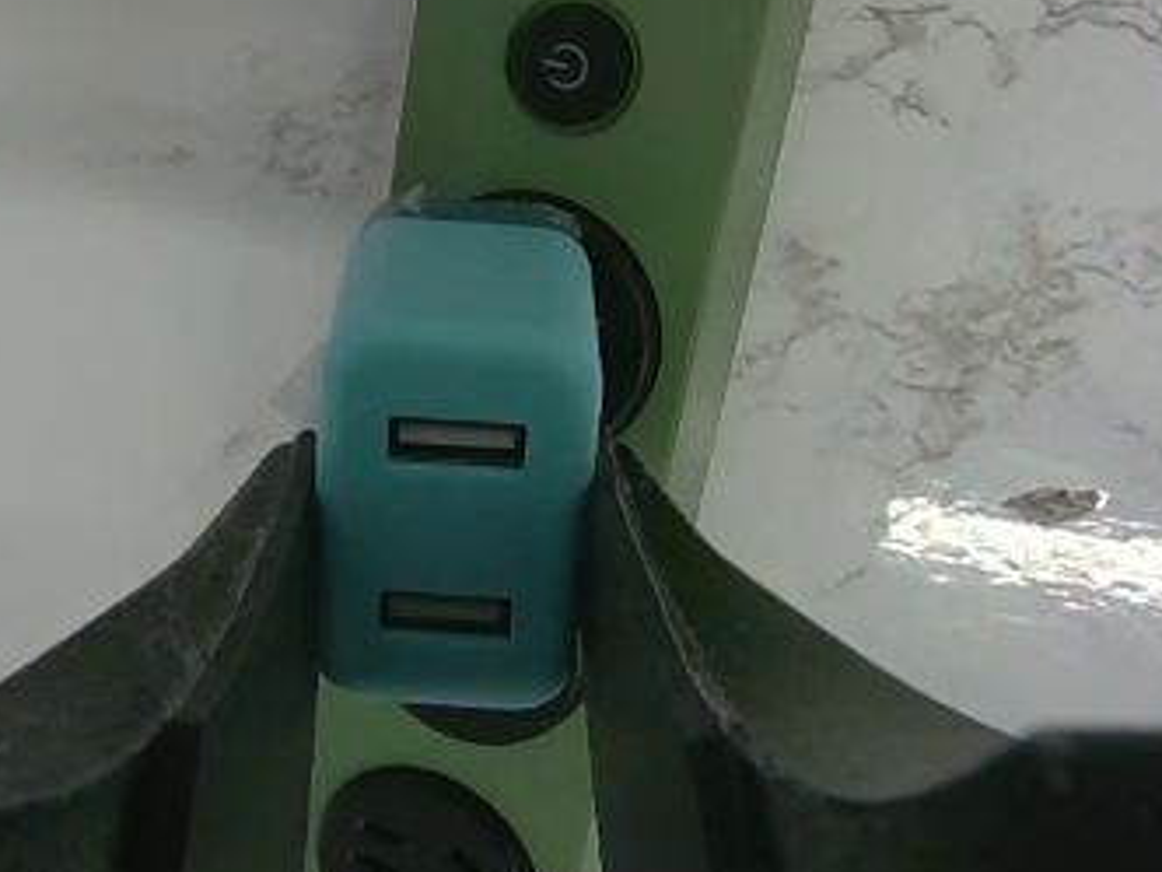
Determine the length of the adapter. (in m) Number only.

0.050

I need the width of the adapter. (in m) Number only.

0.025

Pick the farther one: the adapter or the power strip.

power strip

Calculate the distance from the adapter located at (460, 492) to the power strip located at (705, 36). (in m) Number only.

0.064

